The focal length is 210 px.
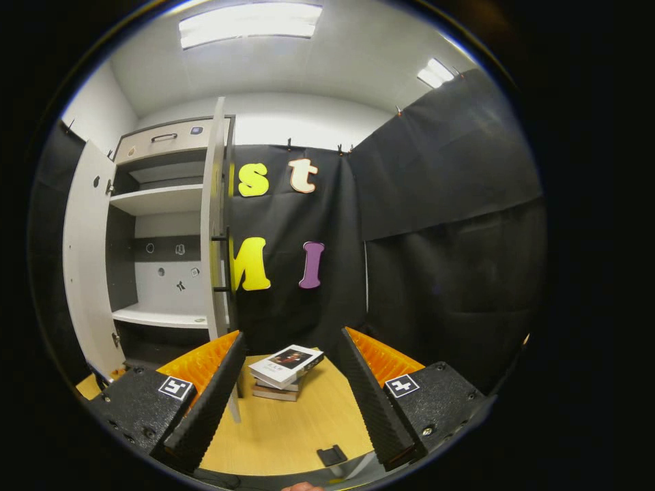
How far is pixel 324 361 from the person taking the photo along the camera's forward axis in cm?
74.8

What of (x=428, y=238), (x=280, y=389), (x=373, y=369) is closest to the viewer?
(x=373, y=369)

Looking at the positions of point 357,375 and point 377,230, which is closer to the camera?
point 357,375

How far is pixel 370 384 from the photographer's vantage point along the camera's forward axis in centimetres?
7.6

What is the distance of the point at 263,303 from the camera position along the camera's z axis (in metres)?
1.011

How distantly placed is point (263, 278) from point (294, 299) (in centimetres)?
22.1

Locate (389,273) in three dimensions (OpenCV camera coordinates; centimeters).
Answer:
(36.7, 17.1, 114.5)

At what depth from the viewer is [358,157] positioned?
1292mm

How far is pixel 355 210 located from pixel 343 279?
0.494 m

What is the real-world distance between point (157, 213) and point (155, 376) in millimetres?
945

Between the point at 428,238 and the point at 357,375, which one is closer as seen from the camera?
the point at 357,375

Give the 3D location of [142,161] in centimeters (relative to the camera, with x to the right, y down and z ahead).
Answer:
(-62.6, -38.1, 43.5)

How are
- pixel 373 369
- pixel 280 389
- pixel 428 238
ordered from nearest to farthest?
pixel 373 369 → pixel 280 389 → pixel 428 238

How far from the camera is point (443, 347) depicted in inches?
30.32

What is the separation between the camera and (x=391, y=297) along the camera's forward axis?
3.669ft

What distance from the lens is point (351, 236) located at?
1268mm

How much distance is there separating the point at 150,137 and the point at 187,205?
0.389 m

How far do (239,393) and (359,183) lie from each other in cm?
141.0

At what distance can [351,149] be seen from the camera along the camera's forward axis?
139.6 centimetres

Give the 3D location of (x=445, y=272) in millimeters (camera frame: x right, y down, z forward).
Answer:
(575, 125, 840)

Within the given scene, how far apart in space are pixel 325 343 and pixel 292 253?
655 millimetres

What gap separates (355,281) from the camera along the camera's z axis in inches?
49.41

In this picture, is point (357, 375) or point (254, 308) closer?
point (357, 375)
